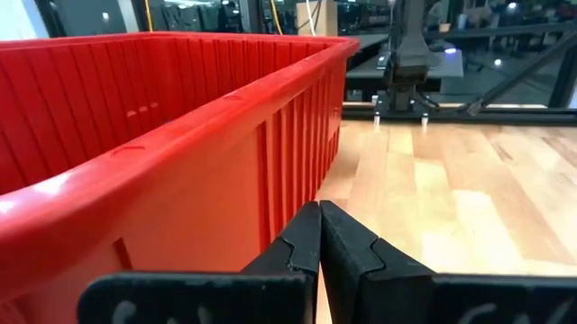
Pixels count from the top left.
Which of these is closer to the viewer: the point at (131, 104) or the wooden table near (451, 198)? wooden table near (451, 198)
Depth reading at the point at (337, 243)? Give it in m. 0.075
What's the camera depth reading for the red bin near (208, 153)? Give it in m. 0.109
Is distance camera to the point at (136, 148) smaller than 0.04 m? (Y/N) N
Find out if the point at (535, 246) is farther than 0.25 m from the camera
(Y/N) Y
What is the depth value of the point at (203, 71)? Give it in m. 0.616
